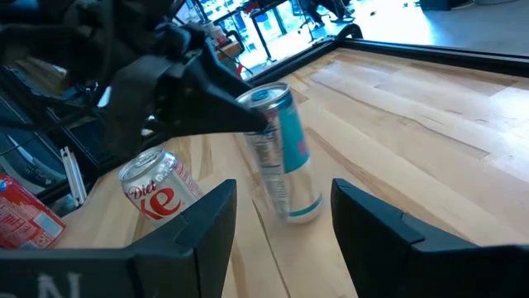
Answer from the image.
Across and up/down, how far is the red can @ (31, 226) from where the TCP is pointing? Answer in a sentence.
For the TCP to aim directly at the red can @ (31, 226), the required in-plane correction is 329mm to the left and 171mm down.
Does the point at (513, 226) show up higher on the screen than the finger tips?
No.
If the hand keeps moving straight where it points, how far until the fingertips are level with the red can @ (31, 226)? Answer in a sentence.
Only counting the approach direction, the red can @ (31, 226) is forward of the fingertip plane by 206mm.
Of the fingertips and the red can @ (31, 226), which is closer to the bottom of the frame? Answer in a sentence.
The red can @ (31, 226) is closer to the bottom edge than the fingertips.
